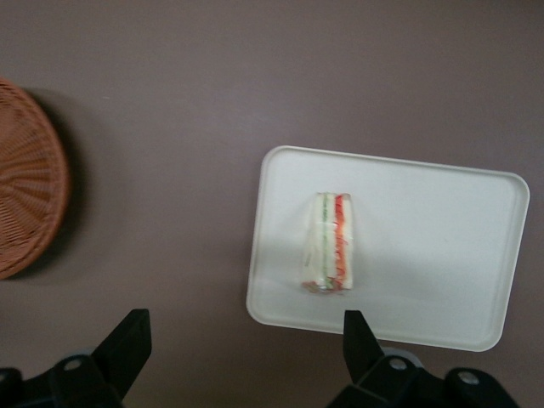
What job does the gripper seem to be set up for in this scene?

It seems to be getting ready to move a sandwich between the tray and the basket.

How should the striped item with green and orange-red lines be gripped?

Gently, without squashing it

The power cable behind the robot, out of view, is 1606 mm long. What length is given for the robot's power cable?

The power cable is 1606 mm long.

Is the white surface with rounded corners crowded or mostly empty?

Mostly empty

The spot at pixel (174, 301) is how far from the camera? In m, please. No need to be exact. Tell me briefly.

That's 0.50 m.

